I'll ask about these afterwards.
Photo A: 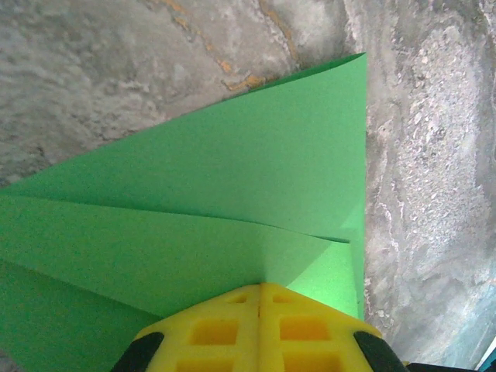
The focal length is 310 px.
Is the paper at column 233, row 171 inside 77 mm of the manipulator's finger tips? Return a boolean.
True
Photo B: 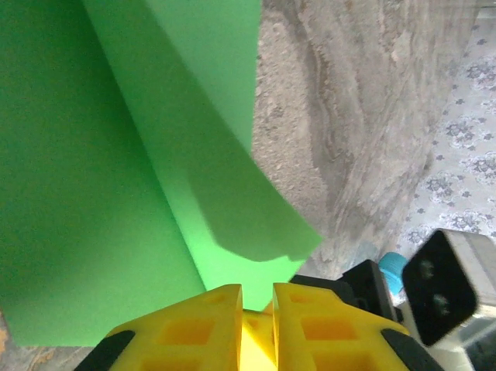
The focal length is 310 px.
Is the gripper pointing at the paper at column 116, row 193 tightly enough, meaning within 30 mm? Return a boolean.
False
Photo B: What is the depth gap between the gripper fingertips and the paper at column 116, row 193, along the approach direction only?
14 mm
